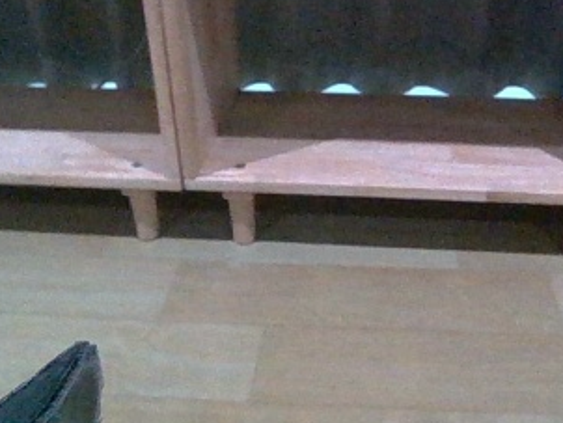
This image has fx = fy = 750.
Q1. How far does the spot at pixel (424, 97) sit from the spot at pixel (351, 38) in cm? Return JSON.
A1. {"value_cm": 15.2}

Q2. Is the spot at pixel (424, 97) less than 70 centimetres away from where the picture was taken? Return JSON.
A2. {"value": false}

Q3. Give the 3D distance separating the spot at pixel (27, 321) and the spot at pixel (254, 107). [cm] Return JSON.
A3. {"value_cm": 47.9}

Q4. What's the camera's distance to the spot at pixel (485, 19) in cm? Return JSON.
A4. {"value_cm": 112.5}

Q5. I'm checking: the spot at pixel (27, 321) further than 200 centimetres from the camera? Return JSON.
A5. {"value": false}

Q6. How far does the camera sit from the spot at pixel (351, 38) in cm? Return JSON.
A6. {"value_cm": 117.0}

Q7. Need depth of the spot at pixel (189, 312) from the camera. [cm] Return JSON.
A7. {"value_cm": 92.9}

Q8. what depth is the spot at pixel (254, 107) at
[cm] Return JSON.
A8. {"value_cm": 118.8}

